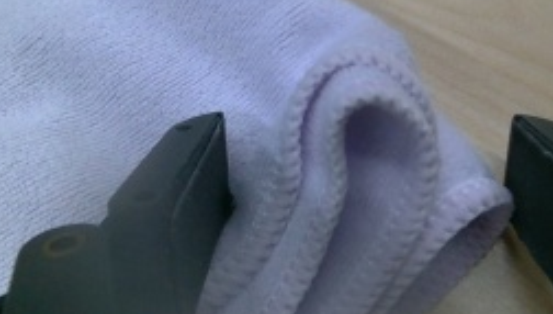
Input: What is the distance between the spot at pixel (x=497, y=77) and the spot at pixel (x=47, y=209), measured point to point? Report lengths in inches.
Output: approximately 4.4 inches
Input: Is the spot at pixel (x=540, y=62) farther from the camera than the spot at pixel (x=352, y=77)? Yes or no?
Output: yes
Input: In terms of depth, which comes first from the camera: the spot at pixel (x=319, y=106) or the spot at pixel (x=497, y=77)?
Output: the spot at pixel (x=319, y=106)
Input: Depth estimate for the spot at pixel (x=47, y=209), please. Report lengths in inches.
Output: approximately 4.4 inches
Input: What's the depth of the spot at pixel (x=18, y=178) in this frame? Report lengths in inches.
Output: approximately 4.6 inches
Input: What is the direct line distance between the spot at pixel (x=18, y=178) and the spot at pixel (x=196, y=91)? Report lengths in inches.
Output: approximately 1.8 inches
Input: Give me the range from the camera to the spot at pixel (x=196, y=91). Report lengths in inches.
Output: approximately 4.6 inches
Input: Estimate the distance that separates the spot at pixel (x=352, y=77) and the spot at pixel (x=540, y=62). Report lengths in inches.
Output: approximately 2.4 inches
